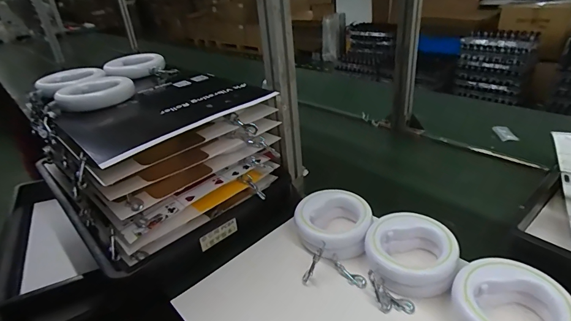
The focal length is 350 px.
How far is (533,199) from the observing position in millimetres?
563

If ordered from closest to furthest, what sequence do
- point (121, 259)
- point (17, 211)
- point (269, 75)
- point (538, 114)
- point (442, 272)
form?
point (442, 272)
point (121, 259)
point (269, 75)
point (538, 114)
point (17, 211)

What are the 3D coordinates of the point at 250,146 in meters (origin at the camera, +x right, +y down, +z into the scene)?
(-0.063, -0.026, 0.617)

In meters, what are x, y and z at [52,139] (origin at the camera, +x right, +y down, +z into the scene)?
(-0.416, -0.038, 0.615)

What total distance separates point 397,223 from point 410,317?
0.139m

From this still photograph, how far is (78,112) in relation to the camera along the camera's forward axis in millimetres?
645

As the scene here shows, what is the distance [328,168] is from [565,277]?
2.668ft

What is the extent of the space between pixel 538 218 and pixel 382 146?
513 millimetres

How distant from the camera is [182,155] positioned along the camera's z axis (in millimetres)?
529

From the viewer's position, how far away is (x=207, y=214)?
1.980 ft

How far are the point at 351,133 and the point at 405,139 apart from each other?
9.36 inches

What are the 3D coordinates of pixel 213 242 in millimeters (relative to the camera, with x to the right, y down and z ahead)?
(-129, 148, 618)

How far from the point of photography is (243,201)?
2.094 ft

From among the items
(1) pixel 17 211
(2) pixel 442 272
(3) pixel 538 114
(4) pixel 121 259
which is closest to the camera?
(2) pixel 442 272

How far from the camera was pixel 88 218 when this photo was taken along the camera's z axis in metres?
0.645

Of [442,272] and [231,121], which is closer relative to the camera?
[442,272]

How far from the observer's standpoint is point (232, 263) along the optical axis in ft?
1.989

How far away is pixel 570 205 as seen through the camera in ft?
1.808

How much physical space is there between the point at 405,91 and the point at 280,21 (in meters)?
0.479

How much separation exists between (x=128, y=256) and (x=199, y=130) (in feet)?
0.749

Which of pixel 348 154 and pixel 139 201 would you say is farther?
pixel 348 154

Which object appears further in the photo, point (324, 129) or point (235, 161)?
point (324, 129)

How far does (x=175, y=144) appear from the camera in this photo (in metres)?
0.516
